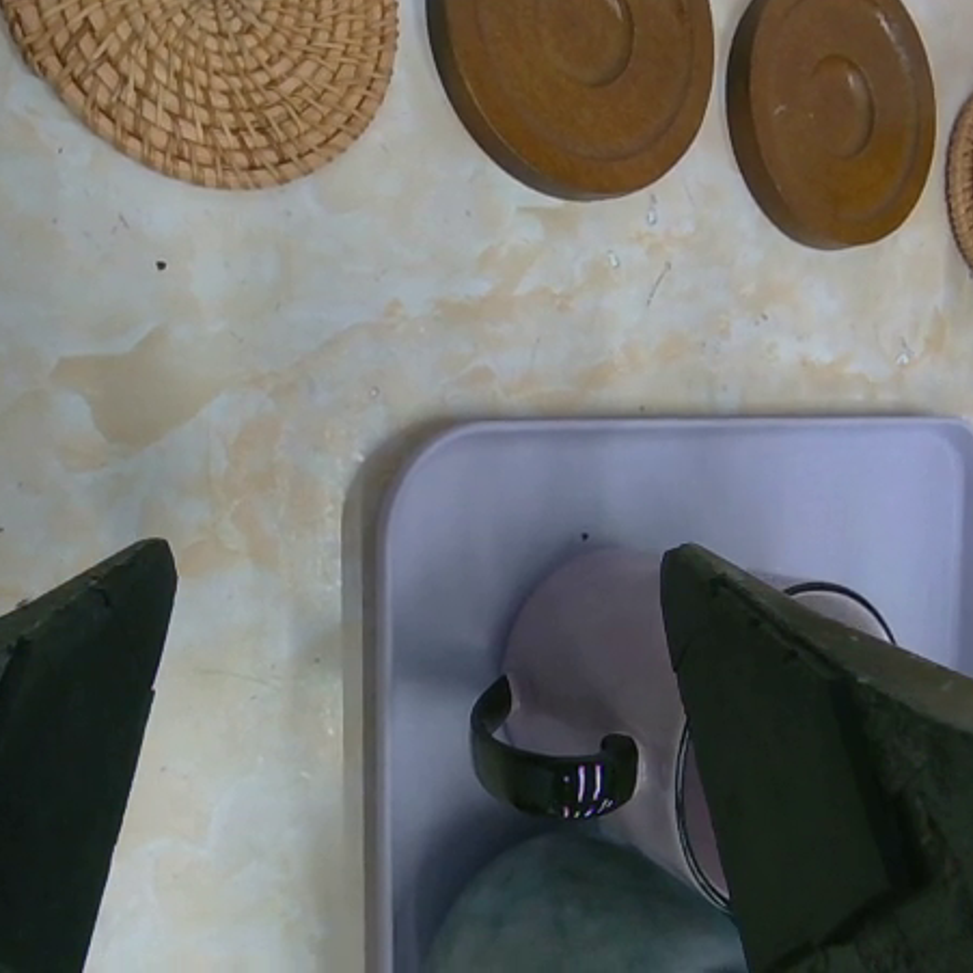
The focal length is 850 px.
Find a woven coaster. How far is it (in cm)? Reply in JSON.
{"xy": [225, 57], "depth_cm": 22.2}
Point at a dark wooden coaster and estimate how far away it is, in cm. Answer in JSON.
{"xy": [570, 44], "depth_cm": 27.0}
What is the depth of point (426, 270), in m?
0.258
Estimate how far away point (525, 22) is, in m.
0.260
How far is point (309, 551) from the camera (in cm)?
24.6
